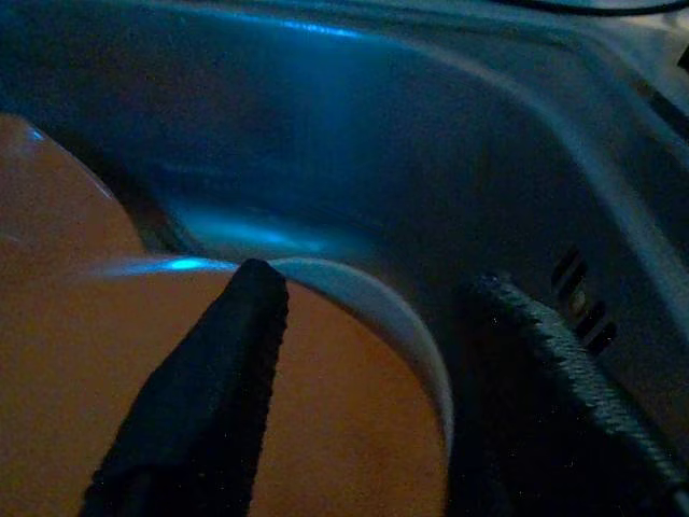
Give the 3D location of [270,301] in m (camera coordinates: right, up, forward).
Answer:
(-0.015, -0.009, 0.086)

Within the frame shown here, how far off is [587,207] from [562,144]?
0.038 meters

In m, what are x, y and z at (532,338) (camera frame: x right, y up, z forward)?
(0.031, -0.014, 0.070)

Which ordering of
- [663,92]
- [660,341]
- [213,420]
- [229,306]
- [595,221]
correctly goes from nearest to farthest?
[213,420], [229,306], [660,341], [595,221], [663,92]

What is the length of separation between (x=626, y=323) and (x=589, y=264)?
0.030 meters

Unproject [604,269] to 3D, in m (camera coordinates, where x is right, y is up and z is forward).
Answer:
(0.090, -0.005, 0.149)

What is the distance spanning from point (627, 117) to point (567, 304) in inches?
3.45

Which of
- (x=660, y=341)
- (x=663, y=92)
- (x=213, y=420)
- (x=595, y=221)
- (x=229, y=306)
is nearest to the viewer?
(x=213, y=420)

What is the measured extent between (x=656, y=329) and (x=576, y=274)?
4.4 centimetres

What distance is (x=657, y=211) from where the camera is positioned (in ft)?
0.482

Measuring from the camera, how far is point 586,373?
0.062m

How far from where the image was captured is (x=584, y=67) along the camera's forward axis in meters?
0.222

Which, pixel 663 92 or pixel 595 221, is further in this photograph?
pixel 663 92

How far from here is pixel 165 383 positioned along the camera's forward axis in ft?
0.204

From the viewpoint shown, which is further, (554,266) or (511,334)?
(554,266)

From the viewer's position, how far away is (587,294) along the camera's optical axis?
6.13 inches

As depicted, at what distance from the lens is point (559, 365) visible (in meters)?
0.064

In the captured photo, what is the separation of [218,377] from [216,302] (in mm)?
21

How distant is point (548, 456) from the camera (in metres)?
0.065

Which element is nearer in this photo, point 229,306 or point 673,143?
point 229,306

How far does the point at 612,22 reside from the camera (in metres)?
0.264

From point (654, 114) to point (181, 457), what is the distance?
0.715 feet

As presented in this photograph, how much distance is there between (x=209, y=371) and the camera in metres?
0.064
